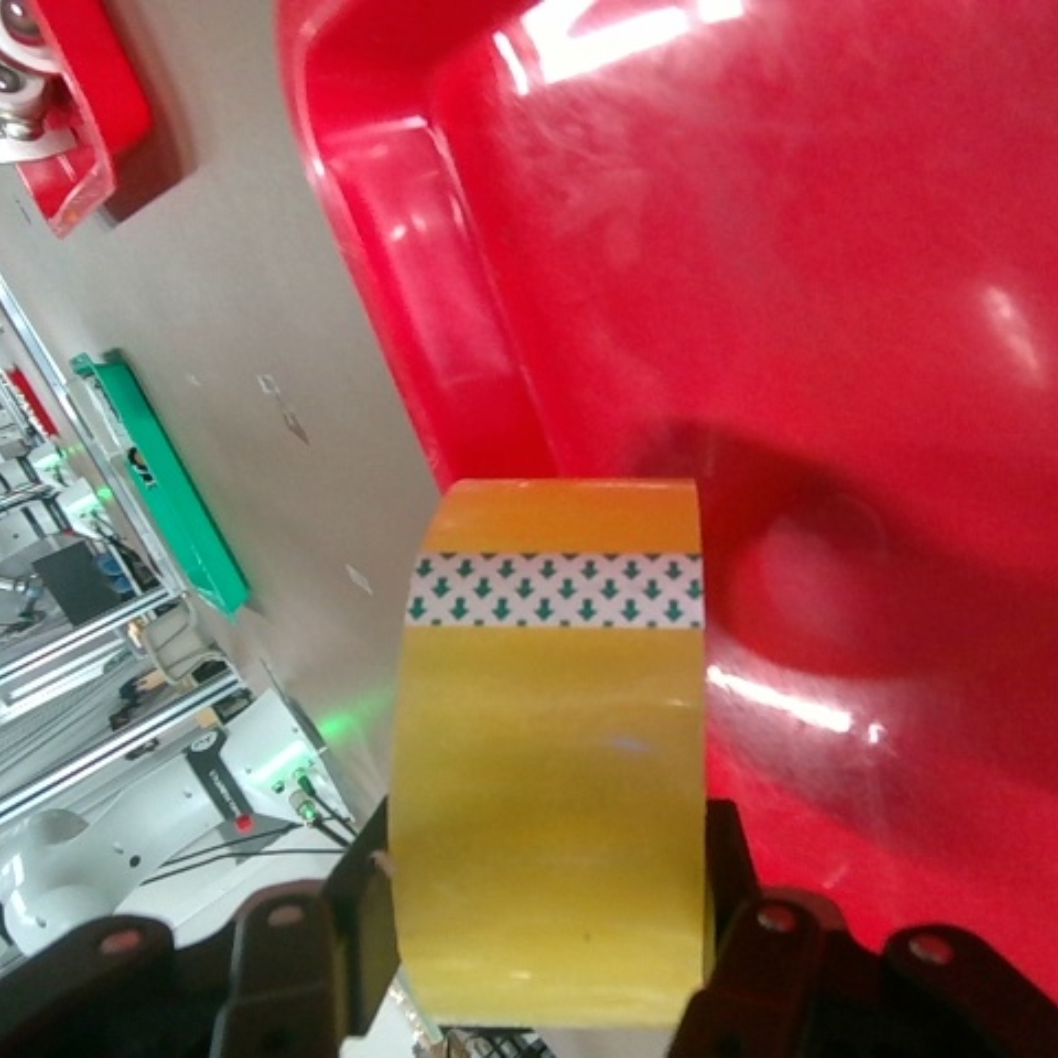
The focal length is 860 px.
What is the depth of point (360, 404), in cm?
37.7
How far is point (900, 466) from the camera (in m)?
0.159
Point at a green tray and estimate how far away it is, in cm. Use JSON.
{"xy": [166, 490], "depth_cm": 92.8}
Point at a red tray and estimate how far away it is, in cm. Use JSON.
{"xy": [951, 281], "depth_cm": 13.4}
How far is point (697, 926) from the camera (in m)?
0.128
